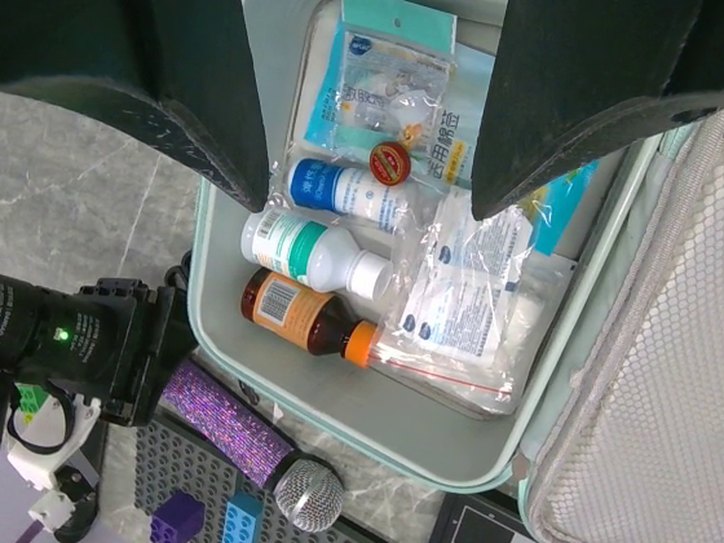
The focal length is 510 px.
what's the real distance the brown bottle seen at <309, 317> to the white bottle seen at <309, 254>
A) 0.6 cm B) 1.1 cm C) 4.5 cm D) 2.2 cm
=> C
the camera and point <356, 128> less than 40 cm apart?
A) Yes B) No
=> A
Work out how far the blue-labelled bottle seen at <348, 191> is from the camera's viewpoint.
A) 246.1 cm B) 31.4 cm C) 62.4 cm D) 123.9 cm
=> B
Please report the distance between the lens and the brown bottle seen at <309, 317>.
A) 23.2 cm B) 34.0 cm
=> B
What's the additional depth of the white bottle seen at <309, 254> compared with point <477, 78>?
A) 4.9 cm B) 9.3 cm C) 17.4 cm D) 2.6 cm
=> A
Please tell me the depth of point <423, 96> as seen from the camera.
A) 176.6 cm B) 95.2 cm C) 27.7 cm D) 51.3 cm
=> C
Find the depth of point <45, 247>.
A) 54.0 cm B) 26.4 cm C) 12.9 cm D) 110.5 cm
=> A
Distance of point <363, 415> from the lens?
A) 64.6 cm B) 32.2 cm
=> B
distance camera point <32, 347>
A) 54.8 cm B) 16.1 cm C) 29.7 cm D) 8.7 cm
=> C
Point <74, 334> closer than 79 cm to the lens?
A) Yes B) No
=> A
